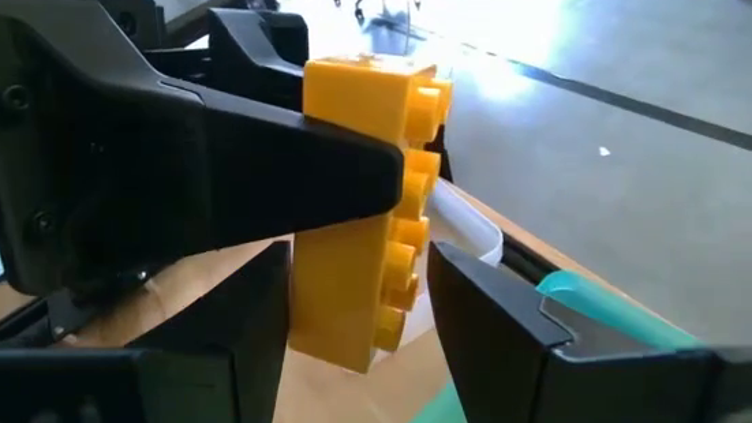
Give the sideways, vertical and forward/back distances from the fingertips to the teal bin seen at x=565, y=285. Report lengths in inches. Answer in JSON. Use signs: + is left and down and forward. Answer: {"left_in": -7.5, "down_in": 6.0, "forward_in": 8.6}
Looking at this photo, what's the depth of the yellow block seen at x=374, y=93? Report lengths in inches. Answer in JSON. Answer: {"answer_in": 3.3}
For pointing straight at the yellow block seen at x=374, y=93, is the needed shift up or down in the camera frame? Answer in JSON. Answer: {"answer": "up"}
